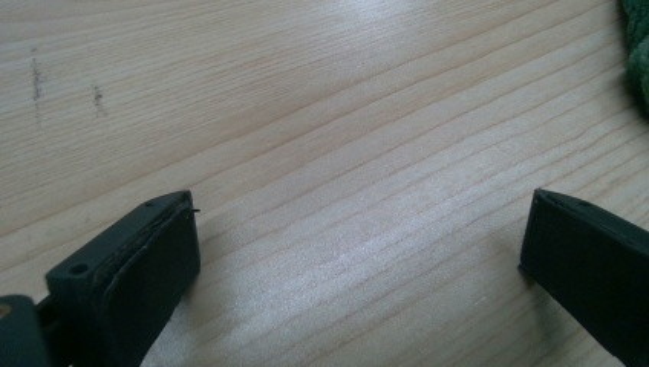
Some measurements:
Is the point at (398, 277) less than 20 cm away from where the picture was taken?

yes

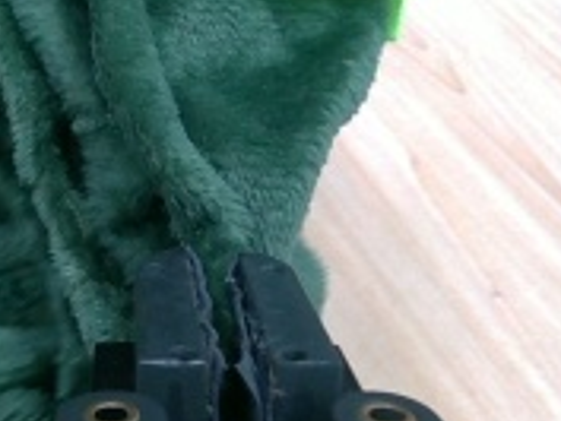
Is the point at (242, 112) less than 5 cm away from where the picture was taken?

no

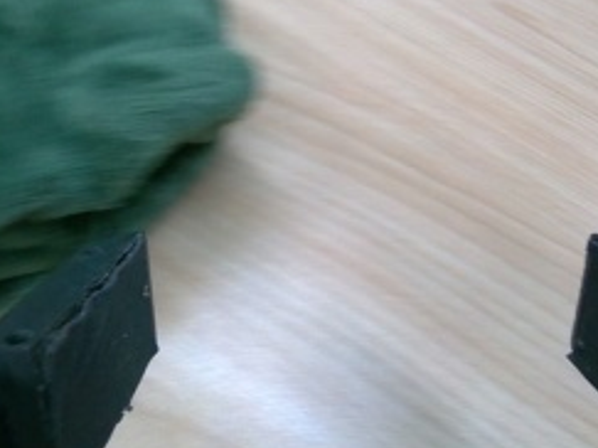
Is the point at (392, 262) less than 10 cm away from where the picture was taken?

no

